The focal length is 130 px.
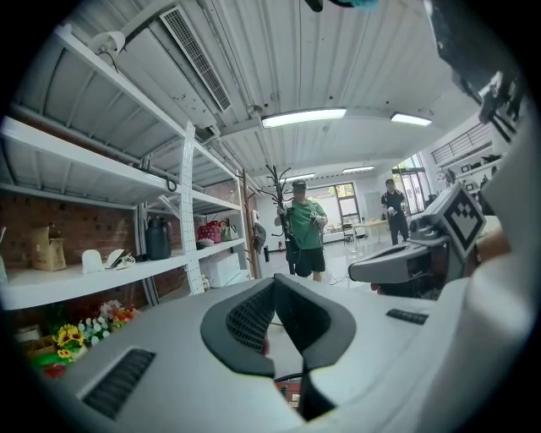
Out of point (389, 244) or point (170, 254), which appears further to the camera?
point (389, 244)

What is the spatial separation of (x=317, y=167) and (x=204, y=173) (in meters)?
3.428

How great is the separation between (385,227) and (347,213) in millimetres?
2086

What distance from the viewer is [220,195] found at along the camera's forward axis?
7.922 feet

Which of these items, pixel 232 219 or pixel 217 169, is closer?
pixel 217 169

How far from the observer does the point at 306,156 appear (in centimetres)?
333.6

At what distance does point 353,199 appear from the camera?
15.995 feet

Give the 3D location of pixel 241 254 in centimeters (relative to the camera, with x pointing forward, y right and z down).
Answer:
(230.2, -58.7, 74.2)

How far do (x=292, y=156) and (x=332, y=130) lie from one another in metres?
1.204

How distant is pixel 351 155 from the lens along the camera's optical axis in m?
3.401

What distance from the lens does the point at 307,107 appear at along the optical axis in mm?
1632

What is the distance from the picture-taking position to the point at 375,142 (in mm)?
2677

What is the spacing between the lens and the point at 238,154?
273.0 cm

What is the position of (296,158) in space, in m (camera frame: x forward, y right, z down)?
(3.375, 0.673, -1.621)

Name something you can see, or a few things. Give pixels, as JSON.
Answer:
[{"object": "red vacuum", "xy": [289, 392]}]

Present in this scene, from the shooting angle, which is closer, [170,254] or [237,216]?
[170,254]

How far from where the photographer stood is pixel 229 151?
255.1 cm

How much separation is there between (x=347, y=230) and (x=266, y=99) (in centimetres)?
455.5
